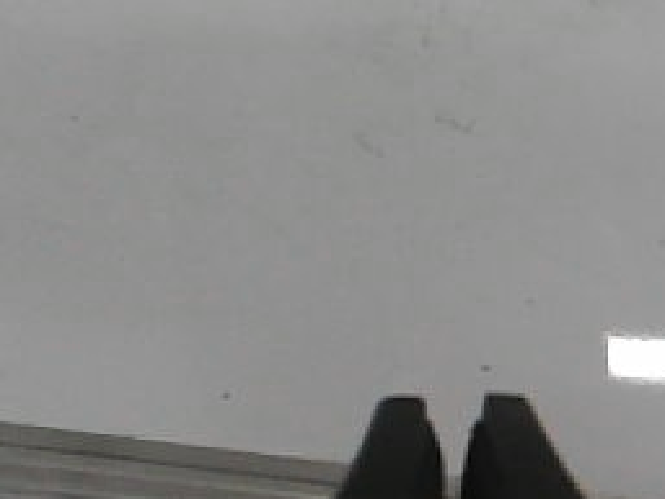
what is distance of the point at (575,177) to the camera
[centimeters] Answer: The depth is 16.7 centimeters.
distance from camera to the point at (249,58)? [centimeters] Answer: Approximately 17.3 centimeters.
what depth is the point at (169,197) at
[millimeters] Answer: 175 millimeters, roughly.
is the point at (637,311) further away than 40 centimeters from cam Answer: Nope.
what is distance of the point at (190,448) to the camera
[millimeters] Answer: Its depth is about 170 millimeters.
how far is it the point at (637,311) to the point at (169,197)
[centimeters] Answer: About 6.4 centimeters.
